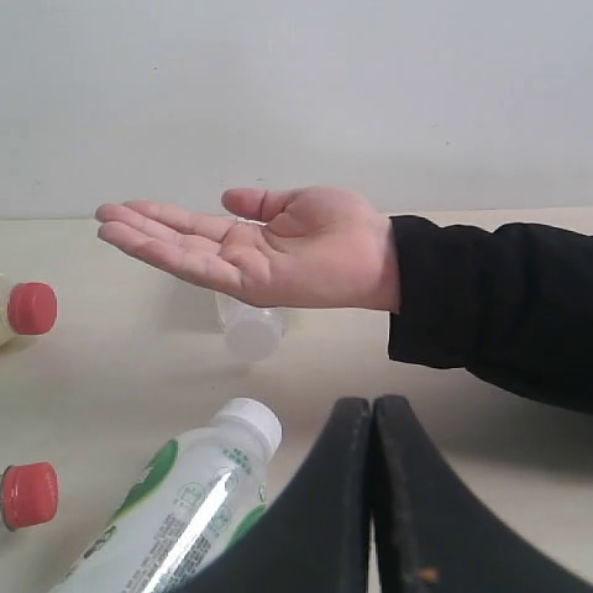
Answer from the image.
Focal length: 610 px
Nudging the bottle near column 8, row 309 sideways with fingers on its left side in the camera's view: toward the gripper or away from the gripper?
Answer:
toward the gripper
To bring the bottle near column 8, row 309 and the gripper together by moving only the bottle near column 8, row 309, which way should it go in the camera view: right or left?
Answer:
right
